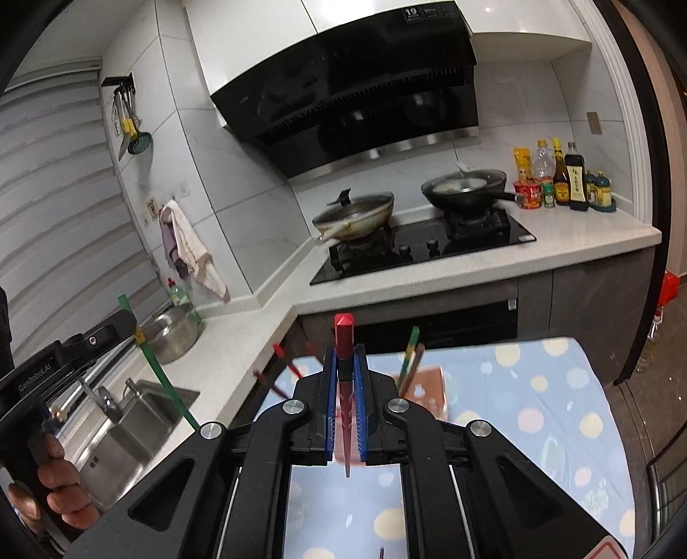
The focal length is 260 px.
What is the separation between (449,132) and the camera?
2.903 ft

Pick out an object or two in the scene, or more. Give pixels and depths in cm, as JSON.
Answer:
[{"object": "red chopstick", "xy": [345, 387], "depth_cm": 11.6}, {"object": "pink perforated utensil holder", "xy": [425, 394], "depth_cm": 33.4}, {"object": "spotted blue cloth", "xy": [558, 409], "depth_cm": 28.9}]

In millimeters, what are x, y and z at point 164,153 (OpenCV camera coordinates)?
(-612, -458, 662)

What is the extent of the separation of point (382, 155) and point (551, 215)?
28.59 inches

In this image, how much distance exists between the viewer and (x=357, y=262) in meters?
0.926

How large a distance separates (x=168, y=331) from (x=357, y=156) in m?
0.985

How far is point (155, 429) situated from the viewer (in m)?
0.572

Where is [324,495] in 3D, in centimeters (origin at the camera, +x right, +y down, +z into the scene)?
(-3.1, 31.5, 31.8)

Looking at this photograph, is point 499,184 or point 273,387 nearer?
point 273,387

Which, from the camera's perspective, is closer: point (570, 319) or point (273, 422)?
point (273, 422)

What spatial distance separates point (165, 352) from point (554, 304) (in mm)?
1240

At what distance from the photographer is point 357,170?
3.692ft

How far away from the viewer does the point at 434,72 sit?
619mm

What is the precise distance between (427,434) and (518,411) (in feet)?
1.298

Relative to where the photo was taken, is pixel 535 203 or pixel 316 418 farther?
pixel 535 203

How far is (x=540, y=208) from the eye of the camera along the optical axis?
82.1 centimetres

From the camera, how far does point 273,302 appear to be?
87.9 cm

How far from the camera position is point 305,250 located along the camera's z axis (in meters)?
1.233
